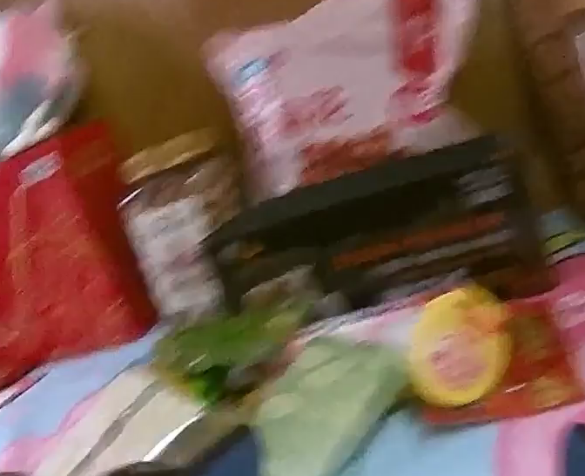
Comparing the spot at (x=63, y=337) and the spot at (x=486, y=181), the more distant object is the spot at (x=63, y=337).
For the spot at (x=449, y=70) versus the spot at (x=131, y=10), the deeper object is the spot at (x=131, y=10).
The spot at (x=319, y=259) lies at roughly 376 millimeters from the camera.
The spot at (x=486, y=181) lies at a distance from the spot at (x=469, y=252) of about 39 millimeters.
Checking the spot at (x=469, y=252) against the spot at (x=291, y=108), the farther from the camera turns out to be the spot at (x=291, y=108).
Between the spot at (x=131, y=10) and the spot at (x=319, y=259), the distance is 365 millimeters.
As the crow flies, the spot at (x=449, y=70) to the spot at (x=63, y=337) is 409 millimeters.
